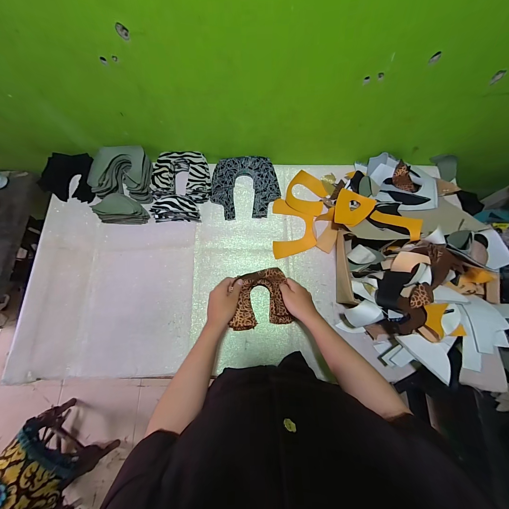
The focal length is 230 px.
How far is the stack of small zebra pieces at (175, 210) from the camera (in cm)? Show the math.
Endpoints: (149, 209), (199, 209)
Physical span: about 13.6 cm
Apparent span = 199 - 149 = 50 px
Distance from the camera = focal length * physical span / apparent span = 230 * 13.6 / 50 = 62.6 cm
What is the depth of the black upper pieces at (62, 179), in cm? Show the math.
Endpoints: (40, 186), (90, 186)
Physical span: about 14.6 cm
Apparent span = 90 - 40 = 50 px
Distance from the camera = focal length * physical span / apparent span = 230 * 14.6 / 50 = 67.2 cm
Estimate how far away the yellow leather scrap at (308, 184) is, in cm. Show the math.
Endpoints: (287, 187), (323, 206)
Physical span: about 11.8 cm
Apparent span = sqrt((323 - 287)^2 + (206 - 187)^2) = 41 px
Distance from the camera = focal length * physical span / apparent span = 230 * 11.8 / 41 = 66.2 cm
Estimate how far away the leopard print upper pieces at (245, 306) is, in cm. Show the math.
Endpoints: (230, 321), (294, 321)
Physical span: about 15.6 cm
Apparent span = 294 - 230 = 64 px
Distance from the camera = focal length * physical span / apparent span = 230 * 15.6 / 64 = 56.1 cm
